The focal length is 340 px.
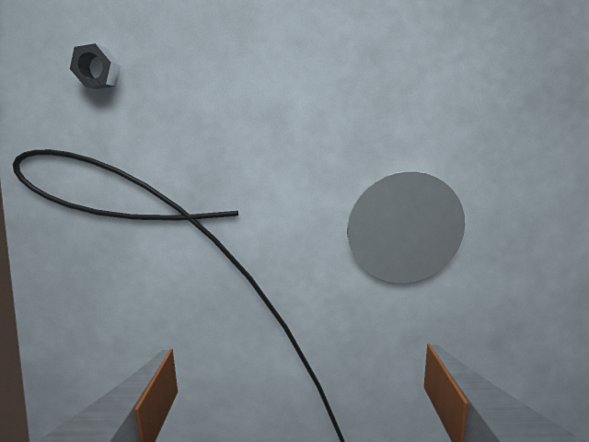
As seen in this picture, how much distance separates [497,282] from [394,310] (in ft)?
0.285

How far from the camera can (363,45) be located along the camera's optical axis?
23.9 centimetres

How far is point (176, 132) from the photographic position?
25.7 cm

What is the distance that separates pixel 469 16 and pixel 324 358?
287mm

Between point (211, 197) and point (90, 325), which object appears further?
point (90, 325)

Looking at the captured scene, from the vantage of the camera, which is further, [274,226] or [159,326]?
[159,326]

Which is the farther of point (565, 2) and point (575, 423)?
point (575, 423)

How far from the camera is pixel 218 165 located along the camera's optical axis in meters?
0.263

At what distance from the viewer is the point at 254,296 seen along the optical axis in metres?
0.291

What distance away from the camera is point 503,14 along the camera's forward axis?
0.760ft

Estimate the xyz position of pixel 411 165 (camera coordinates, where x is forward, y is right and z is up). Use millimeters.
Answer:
(260, 89, 42)

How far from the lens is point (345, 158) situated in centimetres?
25.9

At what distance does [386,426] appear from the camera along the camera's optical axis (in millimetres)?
325

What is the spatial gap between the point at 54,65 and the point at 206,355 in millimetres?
258

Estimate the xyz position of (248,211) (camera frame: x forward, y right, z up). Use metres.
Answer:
(0.272, -0.037, 0.008)

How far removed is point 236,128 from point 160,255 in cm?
12.2

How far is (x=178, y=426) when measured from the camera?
0.330 meters
